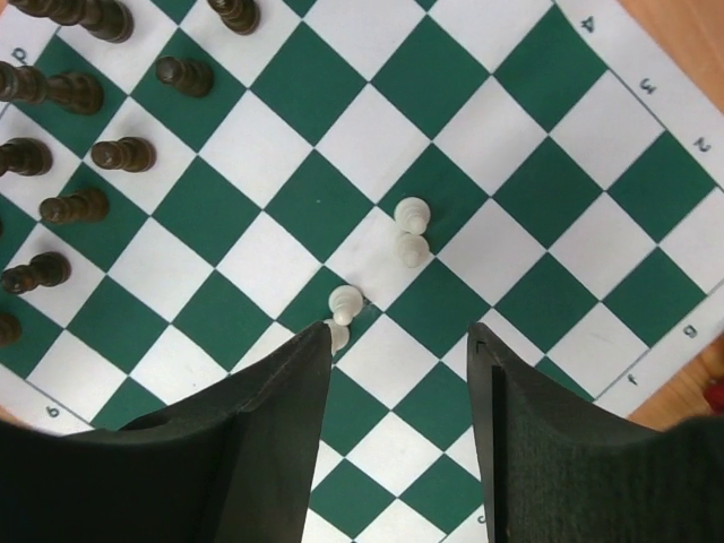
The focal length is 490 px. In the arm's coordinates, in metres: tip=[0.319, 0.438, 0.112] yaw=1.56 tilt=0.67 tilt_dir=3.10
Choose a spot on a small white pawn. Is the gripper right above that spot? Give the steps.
Small white pawn: pixel (413, 253)
Spot straight below the gripper: (401, 276)
Offset right in the picture ~ 0.006 m
Offset up in the picture ~ 0.011 m
Picture right, in the arm's axes = (cos(yaw), sin(yaw)) = (cos(1.56), sin(1.56)) = (0.011, 1.000)
Picture up, in the arm's axes = (-sin(yaw), cos(yaw)) = (-1.000, 0.011)
Move = offset right * picture right + offset up * picture up = 0.006 * (0.011, 1.000) + 0.011 * (-1.000, 0.011) = (-0.011, 0.006) m
Target = tip + move = (0.319, 0.438) + (-0.011, 0.006) = (0.308, 0.444) m
Distance to move = sqrt((-0.011)**2 + 0.006**2) = 0.013 m
Lined up (within 0.02 m)? 0.013 < 0.02, so yes
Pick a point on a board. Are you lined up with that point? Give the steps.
Board: pixel (510, 110)
Spot straight below the gripper: (401, 276)
Offset right in the picture ~ 0.047 m
Offset up in the picture ~ 0.075 m
Picture right, in the arm's axes = (cos(yaw), sin(yaw)) = (cos(1.56), sin(1.56)) = (0.011, 1.000)
Picture up, in the arm's axes = (-sin(yaw), cos(yaw)) = (-1.000, 0.011)
Move = offset right * picture right + offset up * picture up = 0.047 * (0.011, 1.000) + 0.075 * (-1.000, 0.011) = (-0.074, 0.048) m
Target = tip + move = (0.319, 0.438) + (-0.074, 0.048) = (0.245, 0.486) m
Distance to move = sqrt((-0.074)**2 + 0.048**2) = 0.088 m
Lined up (within 0.02 m)? 0.088 >= 0.02, so no
